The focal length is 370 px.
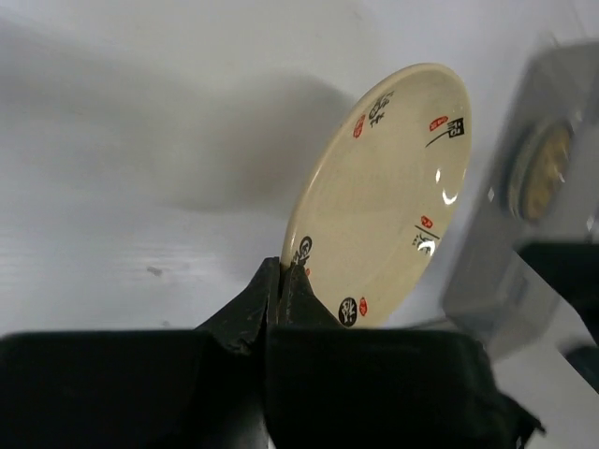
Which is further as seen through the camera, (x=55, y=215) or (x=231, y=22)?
(x=231, y=22)

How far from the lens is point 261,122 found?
0.785 feet

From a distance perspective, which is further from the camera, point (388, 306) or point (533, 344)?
point (533, 344)

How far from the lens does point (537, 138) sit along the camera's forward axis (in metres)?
0.517

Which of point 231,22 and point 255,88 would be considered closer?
point 231,22

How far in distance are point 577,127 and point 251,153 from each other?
699 mm

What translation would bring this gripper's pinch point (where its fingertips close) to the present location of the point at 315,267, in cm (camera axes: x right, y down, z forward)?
(1.4, 0.2, 3.0)

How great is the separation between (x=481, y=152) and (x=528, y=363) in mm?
501

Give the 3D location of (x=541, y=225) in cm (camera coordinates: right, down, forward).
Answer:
(47.5, -0.4, 71.4)

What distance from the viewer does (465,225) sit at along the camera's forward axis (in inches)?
19.88

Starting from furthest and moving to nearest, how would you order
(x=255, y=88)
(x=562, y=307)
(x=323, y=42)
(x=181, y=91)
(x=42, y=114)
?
(x=562, y=307) → (x=323, y=42) → (x=255, y=88) → (x=181, y=91) → (x=42, y=114)

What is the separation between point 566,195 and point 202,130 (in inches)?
29.15

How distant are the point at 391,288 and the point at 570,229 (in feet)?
2.097

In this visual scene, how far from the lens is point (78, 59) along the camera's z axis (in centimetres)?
16.5

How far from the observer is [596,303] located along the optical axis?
25.9 centimetres

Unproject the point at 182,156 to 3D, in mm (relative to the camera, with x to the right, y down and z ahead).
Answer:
(-68, -41, 212)

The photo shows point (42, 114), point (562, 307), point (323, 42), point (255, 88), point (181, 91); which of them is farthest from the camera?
point (562, 307)

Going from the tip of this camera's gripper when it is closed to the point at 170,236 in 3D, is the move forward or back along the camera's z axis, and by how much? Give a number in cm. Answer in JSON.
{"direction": "forward", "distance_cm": 7.5}

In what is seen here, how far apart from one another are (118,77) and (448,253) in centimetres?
44.3

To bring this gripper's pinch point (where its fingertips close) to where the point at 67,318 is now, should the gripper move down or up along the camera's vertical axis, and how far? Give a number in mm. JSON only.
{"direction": "down", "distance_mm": 33}

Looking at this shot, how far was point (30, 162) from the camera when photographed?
166 mm

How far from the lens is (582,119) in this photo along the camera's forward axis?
0.665 metres

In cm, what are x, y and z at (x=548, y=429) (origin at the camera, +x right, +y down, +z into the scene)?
(47.3, 38.3, 68.9)

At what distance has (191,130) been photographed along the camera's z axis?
211mm

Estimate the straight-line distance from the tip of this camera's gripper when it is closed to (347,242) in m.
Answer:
0.055

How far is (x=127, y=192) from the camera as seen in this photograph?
0.653ft

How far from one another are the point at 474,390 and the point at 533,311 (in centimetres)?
83.8
